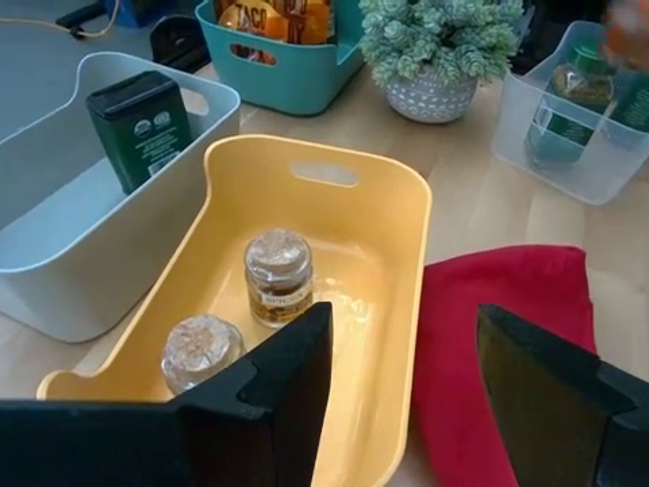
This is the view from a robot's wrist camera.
Query: To get to the yellow bin @ (375, 230), does the fuzzy green plant @ (441, 42) need to travel up or down in the frame?
Result: down
Query: Going by the image alone, is the yellow bin @ (375, 230) on the right or the left of the dark tin @ (141, 125)?
Result: right
Query: Picture-wise, is the dark tin @ (141, 125) up or down from the fuzzy green plant @ (441, 42)?
Result: down
Query: Which way does the grey bin @ (38, 230) have to go in the picture to reach the fuzzy green plant @ (441, 42)? Up or down?
Result: up
Query: To place the dark tin @ (141, 125) at the grey bin @ (38, 230), which direction across the image would it travel, left or right?
Result: left
Query: Given that the grey bin @ (38, 230) won't move, must the fuzzy green plant @ (441, 42) go left or right to reach it?
Result: left
